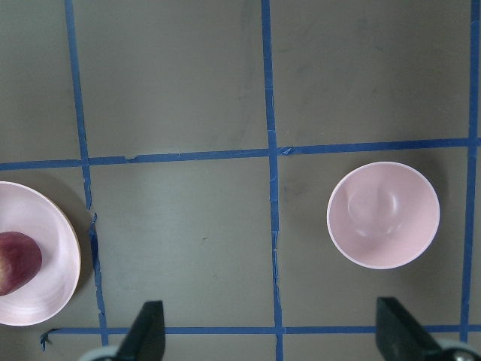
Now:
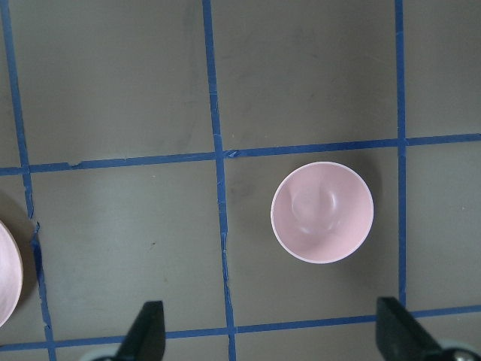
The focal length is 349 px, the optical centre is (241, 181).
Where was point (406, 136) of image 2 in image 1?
[478, 135]
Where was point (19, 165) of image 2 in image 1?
[79, 158]
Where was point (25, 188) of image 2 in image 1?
[85, 180]
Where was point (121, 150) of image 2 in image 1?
[175, 144]
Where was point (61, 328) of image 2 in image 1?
[114, 316]
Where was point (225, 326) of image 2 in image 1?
[273, 325]
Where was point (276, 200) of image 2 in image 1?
[332, 200]
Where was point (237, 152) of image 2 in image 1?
[291, 149]
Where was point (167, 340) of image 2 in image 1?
[215, 335]
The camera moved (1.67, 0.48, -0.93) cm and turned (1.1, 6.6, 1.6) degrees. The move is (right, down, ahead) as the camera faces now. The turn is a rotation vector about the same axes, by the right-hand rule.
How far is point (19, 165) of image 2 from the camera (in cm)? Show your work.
Same point in image 1: (79, 158)
Lens distortion: small
Corrected for the turn = (79, 158) rotated by (-1.1, -6.6, -1.6) degrees = (27, 169)
Shift in x = 27 − 19 = 8 px, too small to triangulate
Estimated depth ≈ 43.1 cm
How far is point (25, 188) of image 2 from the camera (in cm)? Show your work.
Same point in image 1: (85, 180)
Lens distortion: small
Corrected for the turn = (85, 180) rotated by (-1.1, -6.6, -1.6) degrees = (34, 192)
Shift in x = 34 − 25 = 9 px, too small to triangulate
Estimated depth ≈ 43.5 cm
